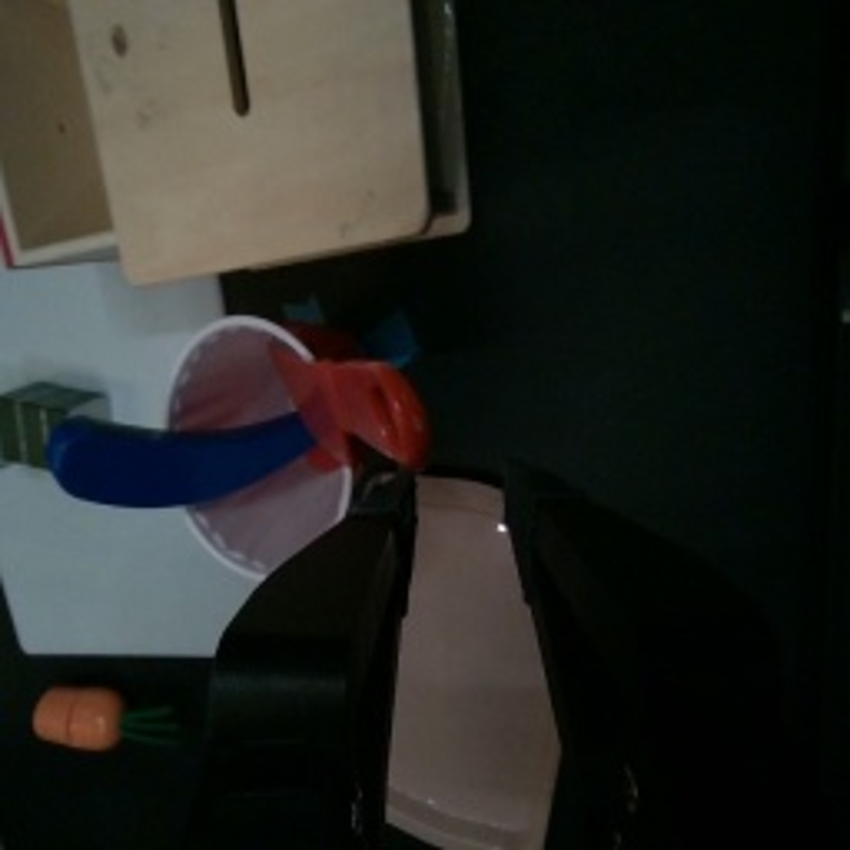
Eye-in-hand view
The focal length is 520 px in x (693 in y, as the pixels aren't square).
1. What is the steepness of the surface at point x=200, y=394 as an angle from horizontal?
roughly 68 degrees
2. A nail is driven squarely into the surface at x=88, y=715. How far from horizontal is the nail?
roughly 57 degrees
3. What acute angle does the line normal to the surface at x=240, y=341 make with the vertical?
roughly 67 degrees
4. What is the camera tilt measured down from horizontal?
roughly 69 degrees
